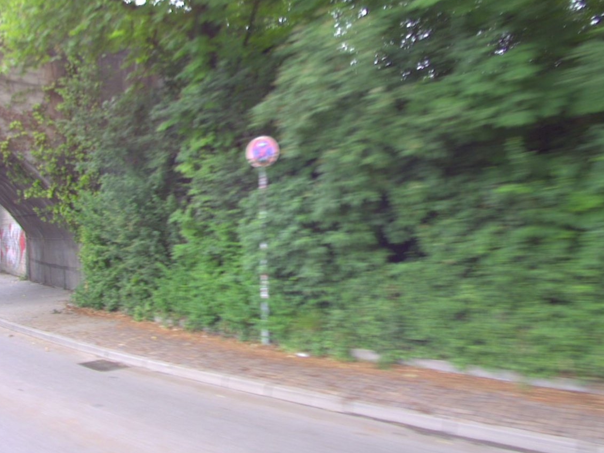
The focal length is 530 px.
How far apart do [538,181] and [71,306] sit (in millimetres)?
11020

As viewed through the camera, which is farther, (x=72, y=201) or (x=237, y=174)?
(x=72, y=201)

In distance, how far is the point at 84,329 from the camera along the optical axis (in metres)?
9.85

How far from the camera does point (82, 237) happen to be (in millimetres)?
12298

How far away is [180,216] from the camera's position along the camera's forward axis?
977 centimetres

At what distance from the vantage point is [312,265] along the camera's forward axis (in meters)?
7.19

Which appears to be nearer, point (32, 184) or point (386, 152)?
point (386, 152)

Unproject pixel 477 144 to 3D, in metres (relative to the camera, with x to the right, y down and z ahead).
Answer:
(1.97, -0.90, 6.26)

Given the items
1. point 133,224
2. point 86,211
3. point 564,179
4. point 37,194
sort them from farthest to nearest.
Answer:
point 37,194 > point 86,211 > point 133,224 > point 564,179

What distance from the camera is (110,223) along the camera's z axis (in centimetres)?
1133

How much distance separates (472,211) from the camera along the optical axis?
620 centimetres

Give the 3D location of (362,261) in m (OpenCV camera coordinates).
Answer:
(0.78, 0.45, 7.03)

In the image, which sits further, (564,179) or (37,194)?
(37,194)

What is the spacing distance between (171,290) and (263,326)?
2624mm

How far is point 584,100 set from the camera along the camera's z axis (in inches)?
225

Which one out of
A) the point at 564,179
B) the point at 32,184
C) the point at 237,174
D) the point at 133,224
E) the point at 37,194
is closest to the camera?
the point at 564,179

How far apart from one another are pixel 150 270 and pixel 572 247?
706cm

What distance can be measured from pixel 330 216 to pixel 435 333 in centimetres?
196

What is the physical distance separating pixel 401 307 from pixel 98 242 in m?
8.24

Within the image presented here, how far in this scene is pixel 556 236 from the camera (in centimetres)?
592

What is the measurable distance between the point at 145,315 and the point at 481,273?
6589 millimetres

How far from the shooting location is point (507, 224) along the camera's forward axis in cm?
603

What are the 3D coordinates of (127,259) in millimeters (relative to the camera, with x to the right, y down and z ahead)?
(-3666, 674, 10830)
